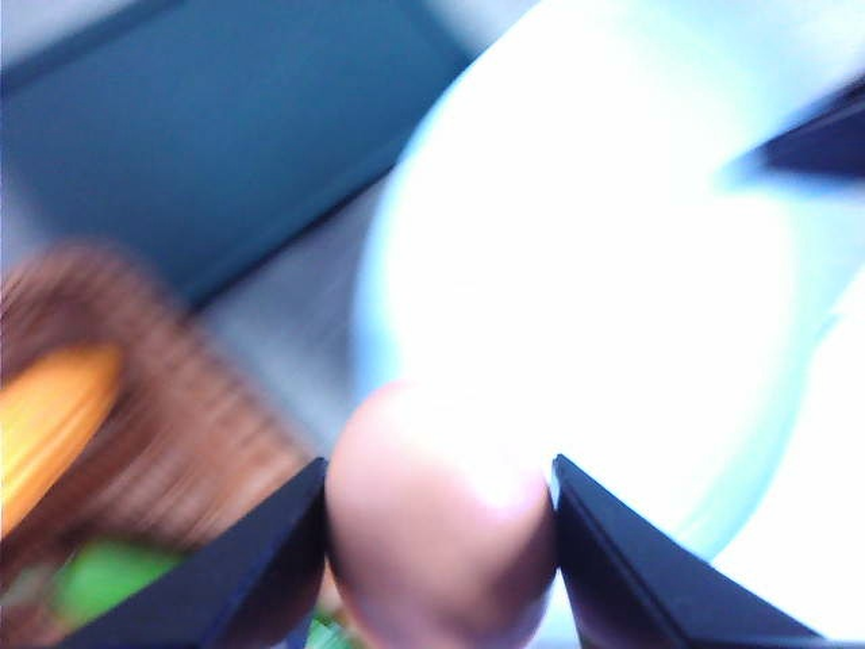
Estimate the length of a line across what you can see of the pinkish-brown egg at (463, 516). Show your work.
True span ≈ 3.6 cm
Opposite edges: (329, 516), (552, 516)
Span in pixels = 552 − 329 = 223 px
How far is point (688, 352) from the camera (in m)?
0.217
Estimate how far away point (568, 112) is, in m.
0.215
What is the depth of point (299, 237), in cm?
34.8
